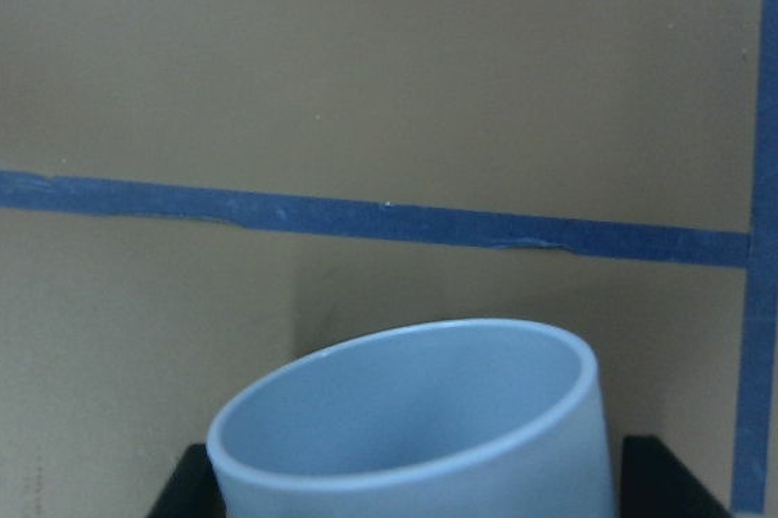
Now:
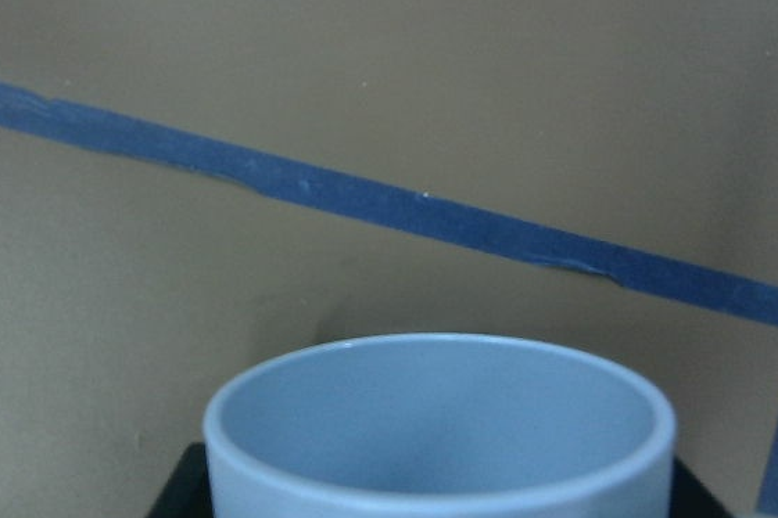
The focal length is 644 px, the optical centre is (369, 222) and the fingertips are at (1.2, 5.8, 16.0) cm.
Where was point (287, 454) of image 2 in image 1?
[297, 455]
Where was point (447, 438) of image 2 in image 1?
[440, 414]
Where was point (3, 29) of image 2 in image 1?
[2, 124]
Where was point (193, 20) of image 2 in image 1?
[161, 87]
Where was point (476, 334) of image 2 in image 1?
[448, 320]
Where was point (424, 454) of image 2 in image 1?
[424, 431]
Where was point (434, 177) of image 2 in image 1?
[393, 188]
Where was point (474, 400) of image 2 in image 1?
[460, 376]
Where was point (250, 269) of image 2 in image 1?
[246, 295]
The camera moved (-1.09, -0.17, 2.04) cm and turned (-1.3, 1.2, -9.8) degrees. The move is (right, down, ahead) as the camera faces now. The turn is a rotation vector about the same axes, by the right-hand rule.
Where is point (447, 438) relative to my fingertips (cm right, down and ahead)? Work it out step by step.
In image 1: (440, 414)
Lens distortion: small
Without the rotation = (440, 414) rotated by (1.3, -1.2, 9.8) degrees = (394, 406)
Disparity in x = 394 - 447 = -53 px
Pixels from centre = 394 - 369 = 25 px
Depth = (focal length * move right - pixels from centre * move ahead) / disparity = (644 * (-1.09) - 25 * 2.04) / (-53) = (-701.96 - 51) / (-53) = -752.96 / (-53) = 14.2 cm
Right of the camera = (x - centre x) * depth / focal length = (447 - 369) * 14.2 / 644 = 1.7 cm
Down from the camera = (y - centre y) * depth / focal length = (438 - 222) * 14.2 / 644 = 4.8 cm
Offset = (right, down, depth) - fingertips = (1.7, 4.8, 14.2) - (1.2, 5.8, 16.0) = (0.5, -1.0, -1.8) cm
Would closing now pinch that exact spot? maybe
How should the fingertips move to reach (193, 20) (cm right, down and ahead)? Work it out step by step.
In image 1: (161, 87)
Lens distortion: small
Without the rotation = (161, 87) rotated by (1.3, -1.2, 9.8) degrees = (173, 36)
Disparity in x = 173 - 193 = -20 px
Pixels from centre = 173 - 369 = -196 px
Depth = (focal length * move right - pixels from centre * move ahead) / disparity = (644 * (-1.09) - (-196) * 2.04) / (-20) = (-701.96 - (-399.84)) / (-20) = -302.12 / (-20) = 15.1 cm
Right of the camera = (x - centre x) * depth / focal length = (193 - 369) * 15.1 / 644 = -4.1 cm
Down from the camera = (y - centre y) * depth / focal length = (20 - 222) * 15.1 / 644 = -4.7 cm
Offset = (right, down, depth) - fingertips = (-4.1, -4.7, 15.1) - (1.2, 5.8, 16.0) = (-5.3, -10.5, -0.9) cm
Would closing now pinch that exact spot? no
